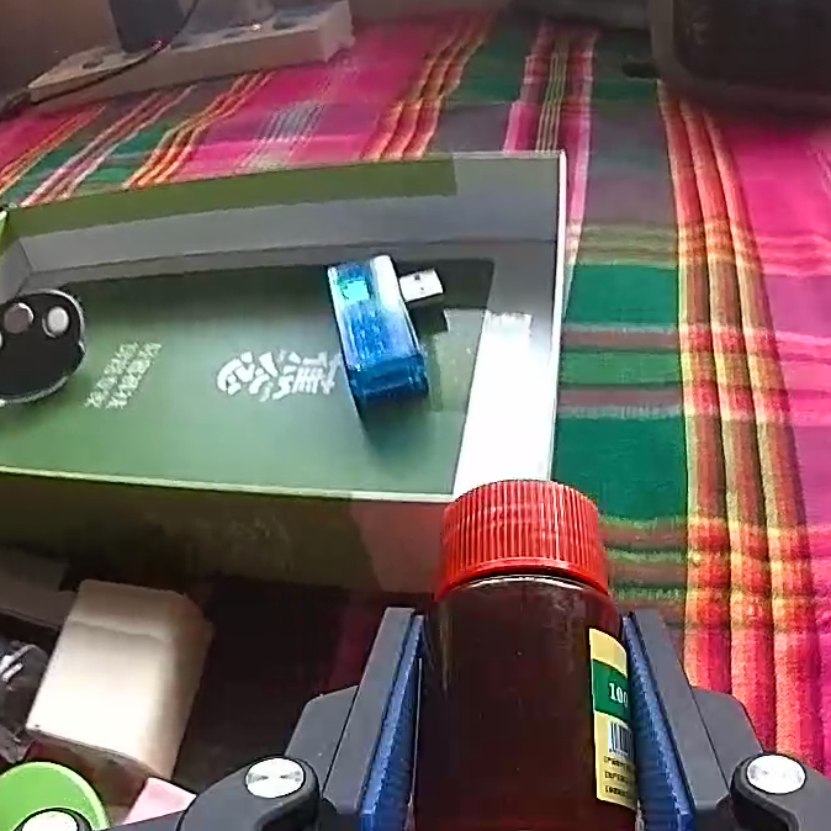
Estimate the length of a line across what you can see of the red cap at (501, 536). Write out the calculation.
True span ≈ 2.5 cm
Opposite edges: (441, 537), (599, 536)
Span in pixels = √((599 − 441)² + (537 − 536)²) = 158 px
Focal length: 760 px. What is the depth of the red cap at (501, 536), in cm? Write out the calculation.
Distance from the camera = focal length × true span ÷ span in pixels = 760 × 2.5 ÷ 158 = 12.0 cm
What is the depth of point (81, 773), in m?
0.14
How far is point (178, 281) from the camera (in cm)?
26.7
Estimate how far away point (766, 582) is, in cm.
16.9
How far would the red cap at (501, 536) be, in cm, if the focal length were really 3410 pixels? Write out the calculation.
Distance from the camera = focal length × true span ÷ span in pixels = 3410 × 2.5 ÷ 158 = 54.0 cm
